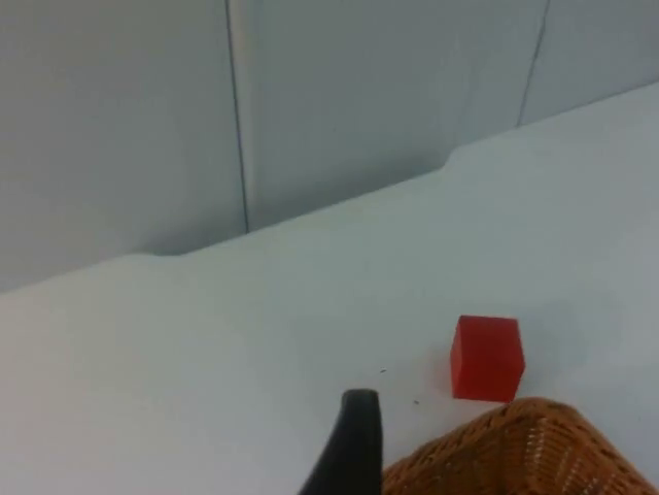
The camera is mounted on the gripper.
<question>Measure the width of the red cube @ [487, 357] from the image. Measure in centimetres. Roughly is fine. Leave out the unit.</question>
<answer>6</answer>
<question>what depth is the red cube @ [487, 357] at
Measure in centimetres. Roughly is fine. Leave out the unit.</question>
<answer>50</answer>
